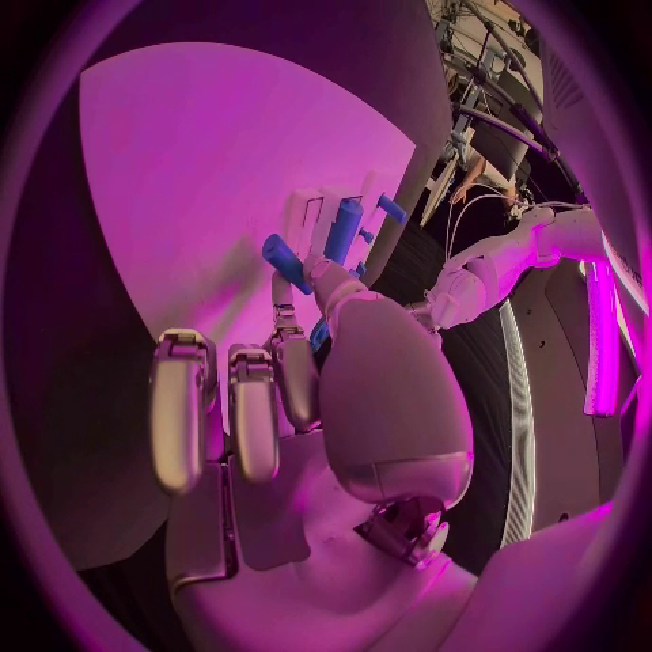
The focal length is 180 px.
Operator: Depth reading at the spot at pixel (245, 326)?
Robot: 15.8 centimeters.
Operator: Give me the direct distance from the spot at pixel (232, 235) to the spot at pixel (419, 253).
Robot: 202.6 centimeters.
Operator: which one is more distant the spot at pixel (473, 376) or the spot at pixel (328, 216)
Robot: The spot at pixel (473, 376).
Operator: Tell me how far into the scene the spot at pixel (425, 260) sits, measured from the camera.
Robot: 170.2 centimeters.
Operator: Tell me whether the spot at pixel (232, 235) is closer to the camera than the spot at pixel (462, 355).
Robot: Yes.
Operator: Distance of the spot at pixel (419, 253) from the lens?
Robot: 170.9 centimeters.
